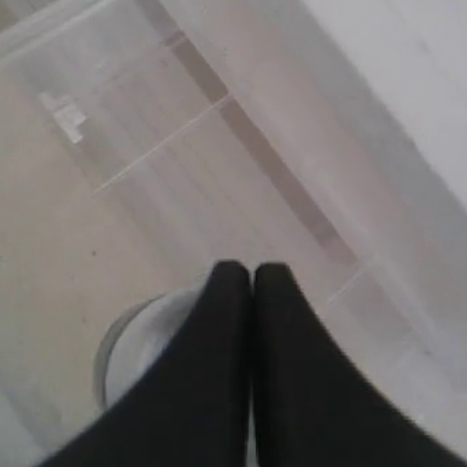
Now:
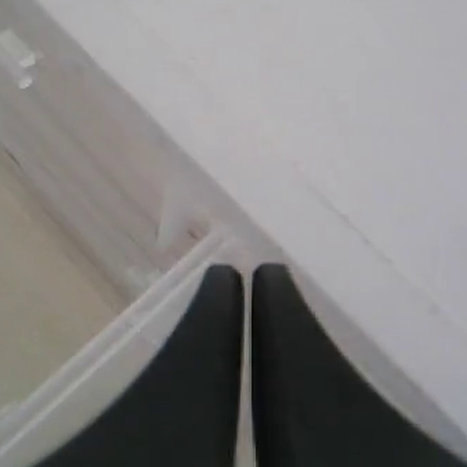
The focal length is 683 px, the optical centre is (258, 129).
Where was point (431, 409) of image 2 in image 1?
[402, 159]
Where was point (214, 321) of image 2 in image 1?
on the gripper
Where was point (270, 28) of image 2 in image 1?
out of view
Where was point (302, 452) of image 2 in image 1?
on the gripper
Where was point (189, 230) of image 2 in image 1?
out of view
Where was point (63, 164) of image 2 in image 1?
out of view
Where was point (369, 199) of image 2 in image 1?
out of view
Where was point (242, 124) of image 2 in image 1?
out of view
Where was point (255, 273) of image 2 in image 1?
on the gripper
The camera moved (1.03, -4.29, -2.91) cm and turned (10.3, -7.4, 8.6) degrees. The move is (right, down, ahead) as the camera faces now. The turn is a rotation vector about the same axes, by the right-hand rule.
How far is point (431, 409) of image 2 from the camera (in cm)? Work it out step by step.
In image 1: (402, 159)
Lens distortion: small
Without the rotation = (402, 159) rotated by (-10.3, 7.4, -8.6) degrees = (514, 257)
Disparity in y = 257 − 409 = -152 px
Pixels from centre = 257 − 129 = 128 px
Depth = (focal length × move down − pixels from centre × move ahead) / disparity = (683 × (-4.29) − 128 × (-2.91)) / (-152) = (-2930.07 − (-372.48)) / (-152) = -2557.59 / (-152) = 16.8 cm
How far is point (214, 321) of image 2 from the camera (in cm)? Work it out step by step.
In image 1: it moves with the camera, so can't triangulate
Depth ≈ 9.4 cm
